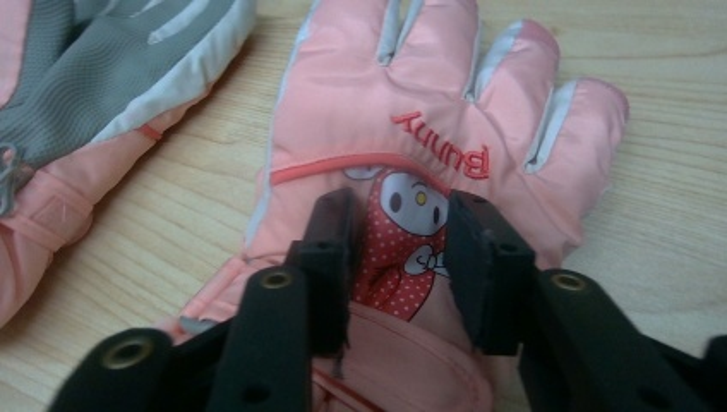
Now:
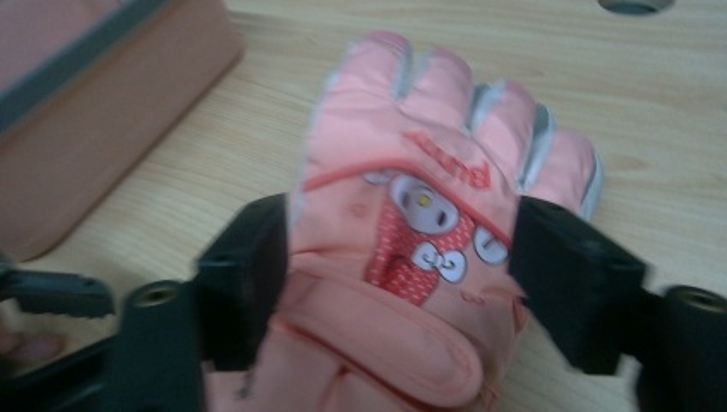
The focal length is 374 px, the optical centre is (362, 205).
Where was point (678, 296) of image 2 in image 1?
on the gripper
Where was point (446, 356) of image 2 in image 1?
moved
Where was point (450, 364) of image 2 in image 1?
moved
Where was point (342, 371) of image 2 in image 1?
moved
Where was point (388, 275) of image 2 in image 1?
moved
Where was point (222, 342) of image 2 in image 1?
on the gripper
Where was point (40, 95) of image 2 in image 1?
out of view
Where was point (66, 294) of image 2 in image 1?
moved
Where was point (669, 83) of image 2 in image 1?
out of view
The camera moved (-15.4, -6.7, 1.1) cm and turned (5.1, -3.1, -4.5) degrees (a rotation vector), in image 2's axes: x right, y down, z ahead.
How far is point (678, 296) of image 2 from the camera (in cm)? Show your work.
In image 1: it moves with the camera, so can't triangulate
Estimated depth ~ 6.4 cm
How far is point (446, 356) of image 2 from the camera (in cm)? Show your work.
In image 1: it moved, so can't triangulate
Estimated depth ~ 9.1 cm
